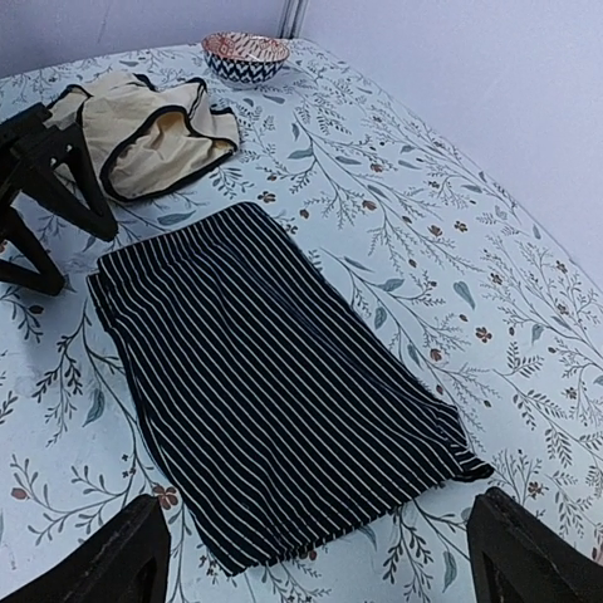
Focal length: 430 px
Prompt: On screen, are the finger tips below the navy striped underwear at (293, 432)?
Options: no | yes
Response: yes

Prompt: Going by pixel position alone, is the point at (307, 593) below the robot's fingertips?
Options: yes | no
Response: yes

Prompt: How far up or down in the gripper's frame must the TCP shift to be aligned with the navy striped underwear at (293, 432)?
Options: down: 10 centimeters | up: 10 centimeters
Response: down: 10 centimeters

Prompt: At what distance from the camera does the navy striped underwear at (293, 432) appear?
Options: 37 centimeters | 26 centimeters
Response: 26 centimeters

